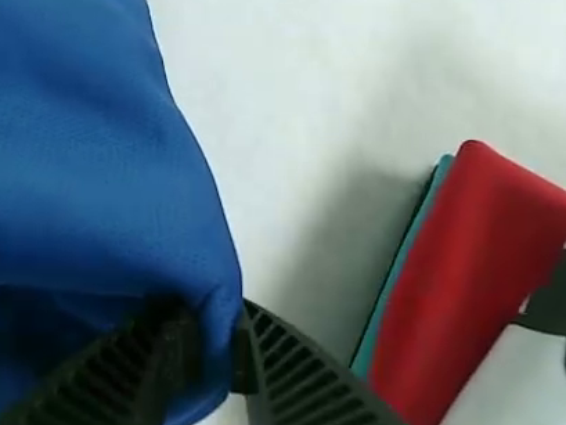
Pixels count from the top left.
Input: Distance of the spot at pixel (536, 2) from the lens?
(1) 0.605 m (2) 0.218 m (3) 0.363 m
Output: (2) 0.218 m
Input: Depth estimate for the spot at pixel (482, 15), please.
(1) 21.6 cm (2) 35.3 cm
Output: (1) 21.6 cm
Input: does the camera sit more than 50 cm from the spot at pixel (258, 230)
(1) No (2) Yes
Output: (1) No
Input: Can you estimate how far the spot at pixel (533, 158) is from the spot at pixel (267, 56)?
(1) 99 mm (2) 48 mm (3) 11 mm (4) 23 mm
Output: (1) 99 mm
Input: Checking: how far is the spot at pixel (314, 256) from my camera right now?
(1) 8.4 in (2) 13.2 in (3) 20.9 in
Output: (1) 8.4 in
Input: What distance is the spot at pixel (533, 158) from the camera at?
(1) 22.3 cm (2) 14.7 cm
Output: (1) 22.3 cm
